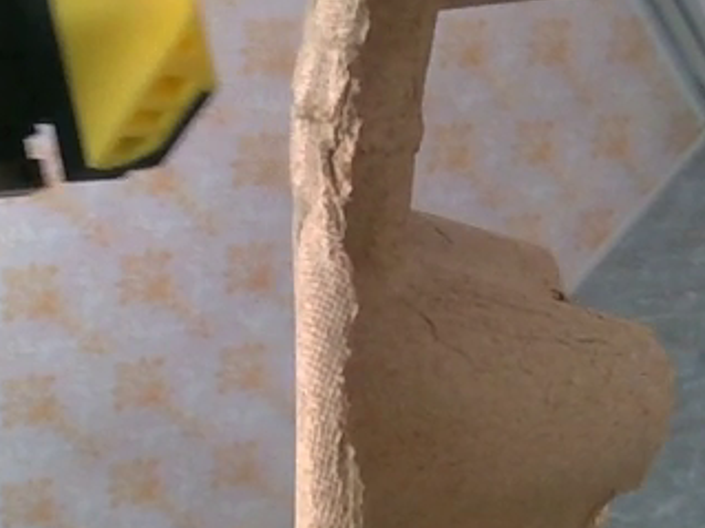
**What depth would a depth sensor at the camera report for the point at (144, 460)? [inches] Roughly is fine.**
From where the picture was taken, the point at (144, 460) is about 30 in away.

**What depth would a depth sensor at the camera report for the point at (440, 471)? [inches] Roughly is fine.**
From where the picture was taken, the point at (440, 471) is about 4 in away.

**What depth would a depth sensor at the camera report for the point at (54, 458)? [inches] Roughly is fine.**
From where the picture was taken, the point at (54, 458) is about 29 in away.

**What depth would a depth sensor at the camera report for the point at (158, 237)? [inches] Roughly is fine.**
From where the picture was taken, the point at (158, 237) is about 29 in away.

